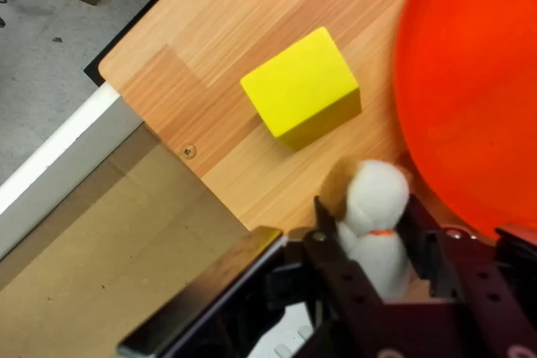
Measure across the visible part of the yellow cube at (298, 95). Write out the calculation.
True span ≈ 4.1 cm
Edges: (261, 119), (347, 65)
Span in pixels = √((347 − 261)² + (119 − 65)²) = 102 px
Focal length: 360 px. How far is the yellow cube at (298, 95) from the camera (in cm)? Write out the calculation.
Depth = focal length × true span / span in pixels = 360 × 4.1 / 102 = 14.5 cm
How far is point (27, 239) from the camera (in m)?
0.29
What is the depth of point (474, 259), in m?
0.10
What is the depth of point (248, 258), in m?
0.11
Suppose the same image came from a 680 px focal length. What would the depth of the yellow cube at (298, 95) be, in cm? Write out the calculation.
Depth = focal length × true span / span in pixels = 680 × 4.1 / 102 = 27.3 cm
